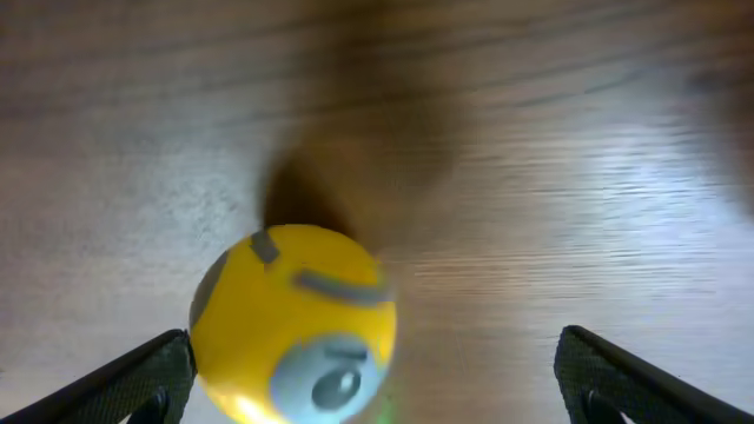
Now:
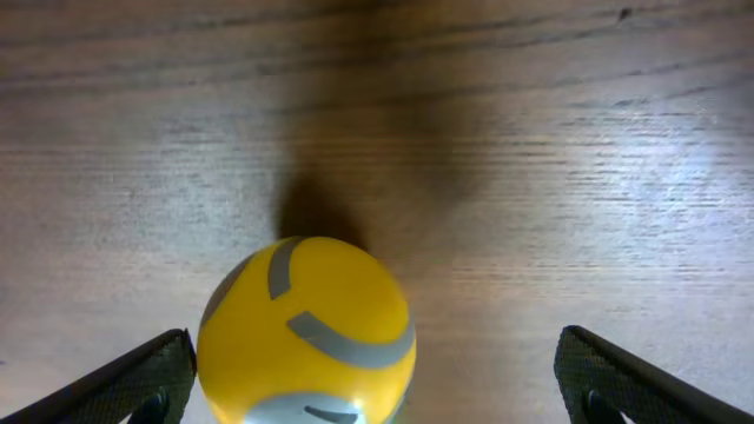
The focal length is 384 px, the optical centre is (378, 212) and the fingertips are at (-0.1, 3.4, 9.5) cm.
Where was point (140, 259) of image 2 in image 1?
[119, 265]
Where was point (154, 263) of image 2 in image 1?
[133, 267]
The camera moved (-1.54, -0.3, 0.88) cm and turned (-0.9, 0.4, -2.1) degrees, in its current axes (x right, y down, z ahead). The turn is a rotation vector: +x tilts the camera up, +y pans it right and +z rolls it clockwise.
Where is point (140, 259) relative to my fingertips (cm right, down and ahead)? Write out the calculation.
Match in image 1: (119, 265)
Lens distortion: small
Corrected for the turn = (119, 265) rotated by (0.9, -0.4, 2.1) degrees = (114, 250)
Shift in x = 114 - 140 = -26 px
Pixels from centre = 114 - 378 = -264 px
Depth = (focal length · move right - pixels from centre · move ahead) / shift = (384 · (-1.54) - (-264) · 0.88) / (-26) = (-591.36 - (-232.32)) / (-26) = -359.04 / (-26) = 13.8 cm
Right of the camera = (x - centre x) · depth / focal length = (140 - 378) · 13.8 / 384 = -8.6 cm
Down from the camera = (y - centre y) · depth / focal length = (259 - 212) · 13.8 / 384 = 1.7 cm
From the fingertips = (right, down, depth) - fingertips = (-8.6, 1.7, 13.8) - (-0.1, 3.4, 9.5) = (-8.5, -1.7, 4.3) cm
Between the fingers? no
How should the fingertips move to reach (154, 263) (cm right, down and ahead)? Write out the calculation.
Match in image 1: (133, 267)
Lens distortion: small
Corrected for the turn = (133, 267) rotated by (0.9, -0.4, 2.1) degrees = (128, 252)
Shift in x = 128 - 154 = -26 px
Pixels from centre = 128 - 378 = -250 px
Depth = (focal length · move right - pixels from centre · move ahead) / shift = (384 · (-1.54) - (-250) · 0.88) / (-26) = (-591.36 - (-220)) / (-26) = -371.36 / (-26) = 14.3 cm
Right of the camera = (x - centre x) · depth / focal length = (154 - 378) · 14.3 / 384 = -8.3 cm
Down from the camera = (y - centre y) · depth / focal length = (263 - 212) · 14.3 / 384 = 1.9 cm
From the fingertips = (right, down, depth) - fingertips = (-8.3, 1.9, 14.3) - (-0.1, 3.4, 9.5) = (-8.2, -1.5, 4.8) cm
Between the fingers? no
